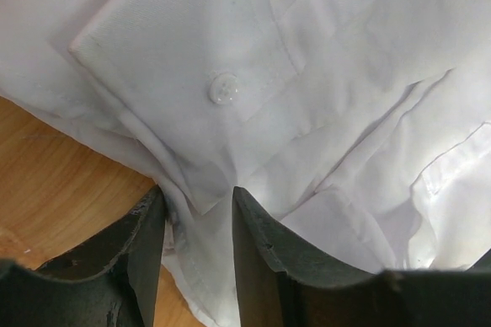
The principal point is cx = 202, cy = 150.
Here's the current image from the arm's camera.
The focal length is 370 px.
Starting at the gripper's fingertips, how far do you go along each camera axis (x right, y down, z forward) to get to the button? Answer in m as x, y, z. 0.009, -0.039, -0.025
